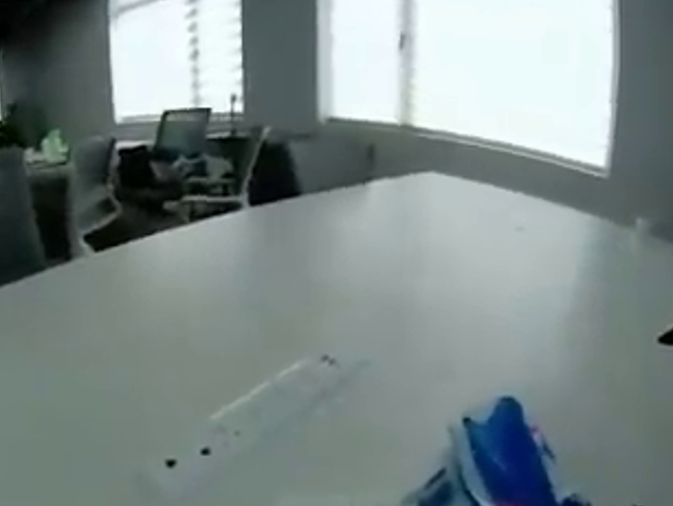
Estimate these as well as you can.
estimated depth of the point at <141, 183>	250.3 cm.
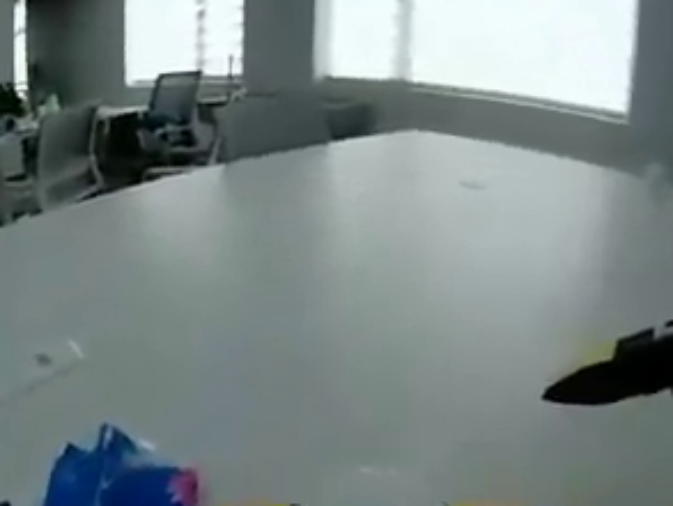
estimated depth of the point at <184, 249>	69.0 cm.
